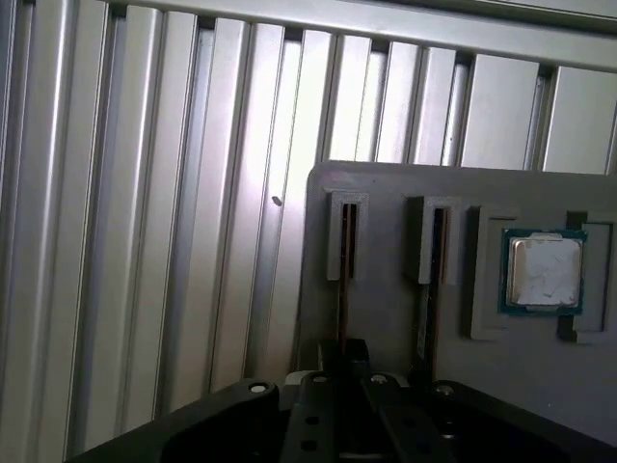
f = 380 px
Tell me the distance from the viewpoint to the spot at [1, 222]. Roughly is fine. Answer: Somewhere near 0.17 metres.
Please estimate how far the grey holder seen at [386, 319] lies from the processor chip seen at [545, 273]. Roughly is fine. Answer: approx 0.07 metres
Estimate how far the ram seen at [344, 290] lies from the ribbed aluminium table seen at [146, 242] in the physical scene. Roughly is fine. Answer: Around 0.09 metres, point to point.
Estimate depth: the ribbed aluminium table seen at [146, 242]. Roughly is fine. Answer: It's 0.17 metres away.
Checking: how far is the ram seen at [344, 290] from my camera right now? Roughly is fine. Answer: 0.17 metres.
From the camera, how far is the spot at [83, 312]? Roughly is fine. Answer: Looks like 0.18 metres.
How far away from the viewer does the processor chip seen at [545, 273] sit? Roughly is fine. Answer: The processor chip seen at [545, 273] sits about 0.16 metres away.
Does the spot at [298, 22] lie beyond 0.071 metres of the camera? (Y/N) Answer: Y
